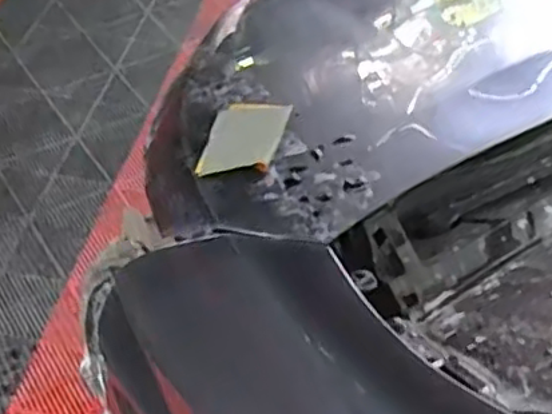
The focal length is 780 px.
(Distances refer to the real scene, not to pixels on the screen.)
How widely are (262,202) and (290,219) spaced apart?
3.6 centimetres

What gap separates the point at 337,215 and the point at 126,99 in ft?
7.61

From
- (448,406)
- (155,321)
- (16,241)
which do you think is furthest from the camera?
(16,241)

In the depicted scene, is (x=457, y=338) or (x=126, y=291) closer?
(x=457, y=338)

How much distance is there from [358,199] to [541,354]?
205 mm

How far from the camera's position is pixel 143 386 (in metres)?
0.96

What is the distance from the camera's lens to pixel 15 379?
78.67 inches

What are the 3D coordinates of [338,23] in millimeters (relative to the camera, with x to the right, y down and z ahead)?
(79, -232, 982)

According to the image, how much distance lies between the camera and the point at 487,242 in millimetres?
679

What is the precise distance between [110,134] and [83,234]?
1.526 ft

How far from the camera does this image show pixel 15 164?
2525 mm

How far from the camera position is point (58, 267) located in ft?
7.39

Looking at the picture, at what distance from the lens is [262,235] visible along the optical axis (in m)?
0.61

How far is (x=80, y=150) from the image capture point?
102.82 inches

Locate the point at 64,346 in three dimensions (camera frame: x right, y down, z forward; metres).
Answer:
(-0.557, 0.368, 2.058)

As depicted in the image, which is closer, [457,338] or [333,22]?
[457,338]

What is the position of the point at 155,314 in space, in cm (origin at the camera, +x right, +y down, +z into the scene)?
(-15.1, 13.5, 97.8)

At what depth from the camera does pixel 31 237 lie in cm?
231.6

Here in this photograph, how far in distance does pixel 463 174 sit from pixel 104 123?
2.06 m

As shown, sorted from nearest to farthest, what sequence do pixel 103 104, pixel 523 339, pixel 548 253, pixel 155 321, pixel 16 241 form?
pixel 523 339
pixel 548 253
pixel 155 321
pixel 16 241
pixel 103 104

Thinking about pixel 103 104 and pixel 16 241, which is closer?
pixel 16 241

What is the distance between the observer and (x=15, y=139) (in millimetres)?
2609

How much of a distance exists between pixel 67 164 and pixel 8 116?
0.32 metres
